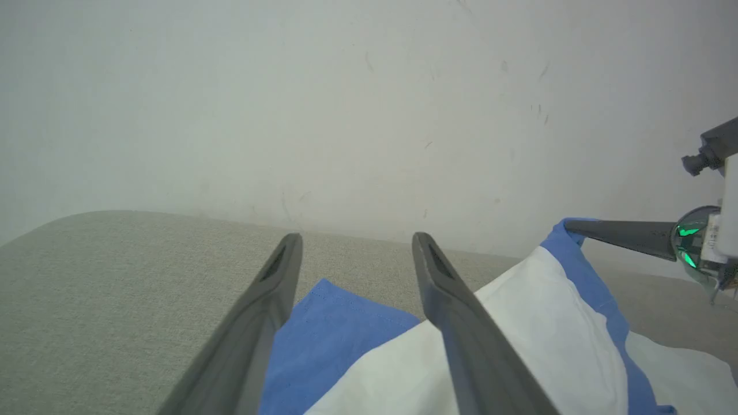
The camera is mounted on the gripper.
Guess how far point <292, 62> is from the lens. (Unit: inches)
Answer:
16.7in.
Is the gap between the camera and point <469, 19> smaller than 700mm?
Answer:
yes
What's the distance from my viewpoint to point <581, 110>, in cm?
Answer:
I'd say 45.1cm.
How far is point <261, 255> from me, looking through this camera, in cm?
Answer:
Its depth is about 32.7cm.
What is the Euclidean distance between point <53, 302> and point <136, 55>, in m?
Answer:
Around 0.370m.
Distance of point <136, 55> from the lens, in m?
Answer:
Its depth is about 0.416m.
